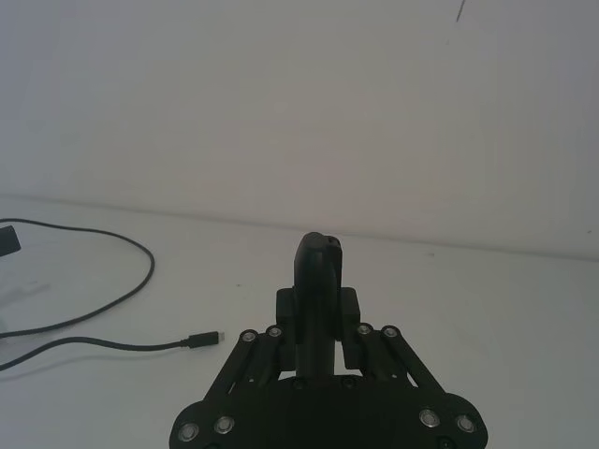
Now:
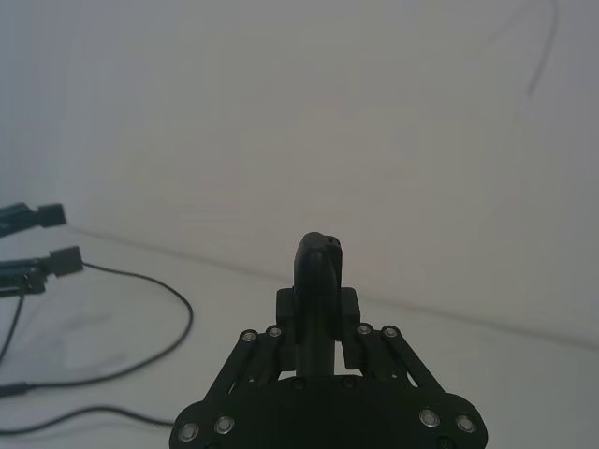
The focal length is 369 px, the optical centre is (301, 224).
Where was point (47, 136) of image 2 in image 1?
out of view
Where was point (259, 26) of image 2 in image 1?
out of view
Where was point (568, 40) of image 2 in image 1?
out of view
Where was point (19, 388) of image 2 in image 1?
out of view
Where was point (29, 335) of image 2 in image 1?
out of view
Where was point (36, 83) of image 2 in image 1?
out of view
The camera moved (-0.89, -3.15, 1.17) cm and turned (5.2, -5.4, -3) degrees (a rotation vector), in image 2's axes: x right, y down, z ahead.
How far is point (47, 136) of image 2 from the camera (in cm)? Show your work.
Match in image 1: out of view, so can't triangulate
Depth by eye ≈ 58.4 cm
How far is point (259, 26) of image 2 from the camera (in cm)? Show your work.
Match in image 1: out of view, so can't triangulate
Depth by eye ≈ 42.3 cm
